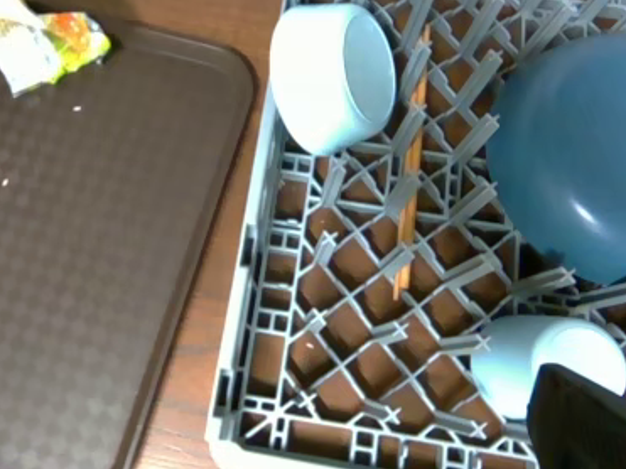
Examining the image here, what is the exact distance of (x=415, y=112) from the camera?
41.1cm

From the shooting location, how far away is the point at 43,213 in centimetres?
45.1

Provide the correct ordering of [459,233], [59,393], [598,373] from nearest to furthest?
[598,373] < [59,393] < [459,233]

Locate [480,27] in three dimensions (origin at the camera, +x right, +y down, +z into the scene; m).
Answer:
(0.145, -0.182, 0.492)

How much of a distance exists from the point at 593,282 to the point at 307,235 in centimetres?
21.4

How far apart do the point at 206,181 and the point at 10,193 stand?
0.173 m

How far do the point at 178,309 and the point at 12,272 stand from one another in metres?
0.146

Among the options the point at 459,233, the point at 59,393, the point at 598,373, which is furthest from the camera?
the point at 459,233

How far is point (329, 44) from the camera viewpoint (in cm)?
37.6

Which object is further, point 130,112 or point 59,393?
point 130,112

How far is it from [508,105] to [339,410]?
0.852ft

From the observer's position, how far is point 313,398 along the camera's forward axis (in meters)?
0.421

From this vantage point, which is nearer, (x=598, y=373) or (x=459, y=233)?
(x=598, y=373)

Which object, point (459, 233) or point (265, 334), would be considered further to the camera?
point (459, 233)

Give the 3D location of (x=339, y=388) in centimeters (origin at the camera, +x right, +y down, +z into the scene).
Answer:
(2.0, 11.9, 43.2)

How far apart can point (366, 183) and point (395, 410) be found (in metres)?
0.182

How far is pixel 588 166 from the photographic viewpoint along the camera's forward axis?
1.277 ft

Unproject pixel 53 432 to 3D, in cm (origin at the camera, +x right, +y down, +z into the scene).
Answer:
(-20.2, 15.4, 40.9)

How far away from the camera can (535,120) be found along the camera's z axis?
39.9 centimetres

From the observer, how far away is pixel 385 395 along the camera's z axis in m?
0.433

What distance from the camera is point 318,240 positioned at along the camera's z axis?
0.459 metres

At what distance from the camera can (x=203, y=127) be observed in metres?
0.481

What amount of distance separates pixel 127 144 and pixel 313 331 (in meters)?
0.231
